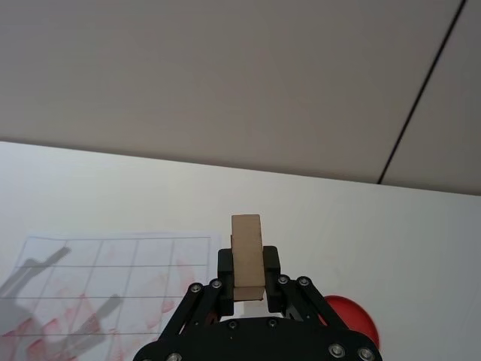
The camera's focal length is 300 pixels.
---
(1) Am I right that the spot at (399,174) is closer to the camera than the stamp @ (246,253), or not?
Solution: No
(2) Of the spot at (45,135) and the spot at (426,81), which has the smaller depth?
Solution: spot at (426,81)
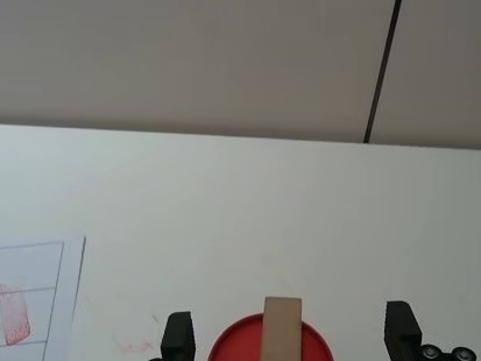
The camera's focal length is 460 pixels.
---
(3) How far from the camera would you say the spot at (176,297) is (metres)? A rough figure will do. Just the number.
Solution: 0.28
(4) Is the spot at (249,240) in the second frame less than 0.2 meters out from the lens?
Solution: No
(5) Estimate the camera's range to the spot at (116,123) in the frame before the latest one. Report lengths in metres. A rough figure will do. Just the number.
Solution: 0.40
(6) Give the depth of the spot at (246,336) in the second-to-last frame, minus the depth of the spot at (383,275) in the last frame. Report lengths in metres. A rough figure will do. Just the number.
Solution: -0.18
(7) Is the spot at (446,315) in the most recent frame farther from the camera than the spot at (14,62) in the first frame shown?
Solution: No
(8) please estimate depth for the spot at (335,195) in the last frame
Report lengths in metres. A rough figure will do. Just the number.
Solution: 0.33
